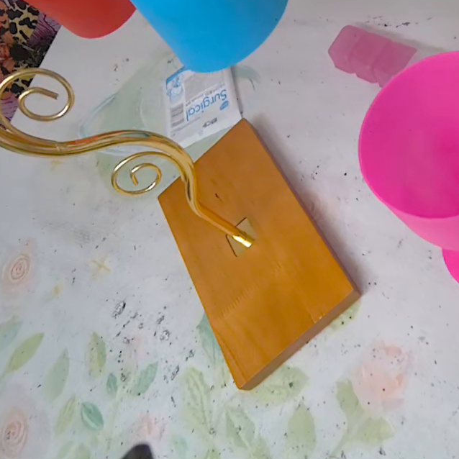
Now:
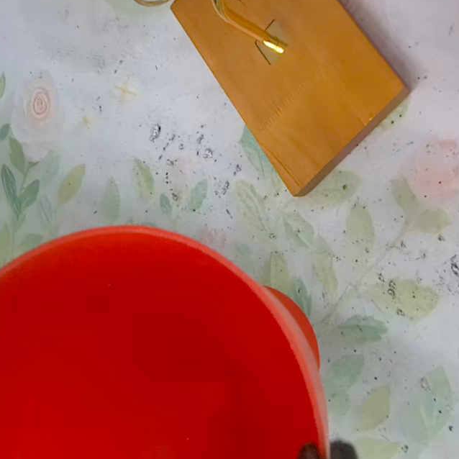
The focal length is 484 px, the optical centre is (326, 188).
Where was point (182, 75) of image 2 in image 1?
[156, 257]
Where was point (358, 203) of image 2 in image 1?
[302, 403]
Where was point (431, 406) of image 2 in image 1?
out of view
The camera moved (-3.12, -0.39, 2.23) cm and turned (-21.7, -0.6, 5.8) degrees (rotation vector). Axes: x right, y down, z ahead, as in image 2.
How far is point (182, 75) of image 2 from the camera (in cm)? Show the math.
Match in image 1: (156, 257)
Lens distortion: small, but non-square pixels can throw off triangulation
Depth ≈ 47.1 cm
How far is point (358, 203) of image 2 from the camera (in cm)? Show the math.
Match in image 1: (302, 403)
Lens distortion: small, but non-square pixels can throw off triangulation
Depth ≈ 38.9 cm
